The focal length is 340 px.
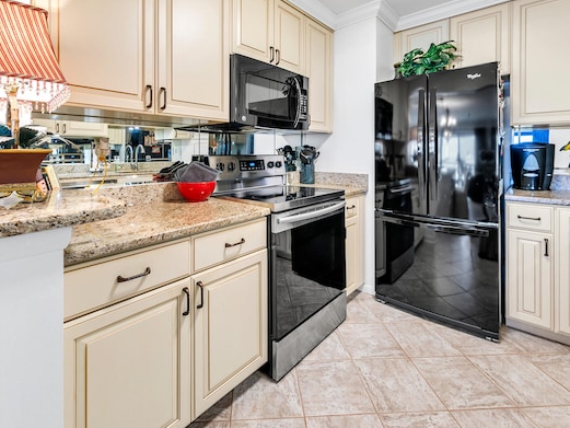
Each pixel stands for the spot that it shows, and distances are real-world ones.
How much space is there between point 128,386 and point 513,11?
3287 millimetres

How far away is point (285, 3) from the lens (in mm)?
2389

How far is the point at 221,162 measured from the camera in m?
2.15

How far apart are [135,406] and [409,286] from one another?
6.81 ft

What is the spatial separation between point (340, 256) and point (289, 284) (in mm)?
649

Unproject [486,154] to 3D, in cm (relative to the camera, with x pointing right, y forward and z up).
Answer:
(125, 217, 37)

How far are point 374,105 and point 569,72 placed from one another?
48.9 inches

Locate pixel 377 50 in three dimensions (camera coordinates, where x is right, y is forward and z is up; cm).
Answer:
(75, 277, 132)

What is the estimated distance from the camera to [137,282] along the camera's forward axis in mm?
1110

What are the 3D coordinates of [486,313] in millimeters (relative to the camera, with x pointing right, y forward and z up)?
(1298, 2256, -645)

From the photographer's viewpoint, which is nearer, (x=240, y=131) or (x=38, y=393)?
(x=38, y=393)

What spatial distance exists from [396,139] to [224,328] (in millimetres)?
1872

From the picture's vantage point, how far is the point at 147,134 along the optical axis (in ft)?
6.06

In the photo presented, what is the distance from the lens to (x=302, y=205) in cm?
189

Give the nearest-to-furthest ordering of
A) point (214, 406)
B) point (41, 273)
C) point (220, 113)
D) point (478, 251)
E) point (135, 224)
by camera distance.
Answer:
point (41, 273) < point (135, 224) < point (214, 406) < point (220, 113) < point (478, 251)

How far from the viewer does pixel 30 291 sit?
0.78 meters

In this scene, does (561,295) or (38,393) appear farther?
(561,295)

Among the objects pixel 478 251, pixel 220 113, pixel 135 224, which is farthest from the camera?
pixel 478 251

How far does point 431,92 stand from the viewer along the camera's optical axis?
2.36m

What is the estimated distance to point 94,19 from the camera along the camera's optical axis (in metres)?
1.35

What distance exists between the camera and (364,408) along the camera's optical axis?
1.61m

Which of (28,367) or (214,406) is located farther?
(214,406)

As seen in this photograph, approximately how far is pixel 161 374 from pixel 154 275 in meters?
0.37
